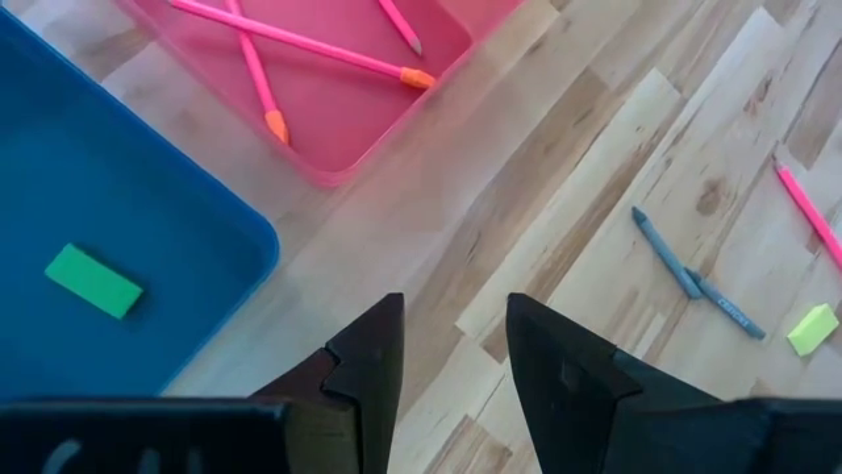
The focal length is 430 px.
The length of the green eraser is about 0.05 m.
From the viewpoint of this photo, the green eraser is 0.24 m away.
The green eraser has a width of 0.02 m.
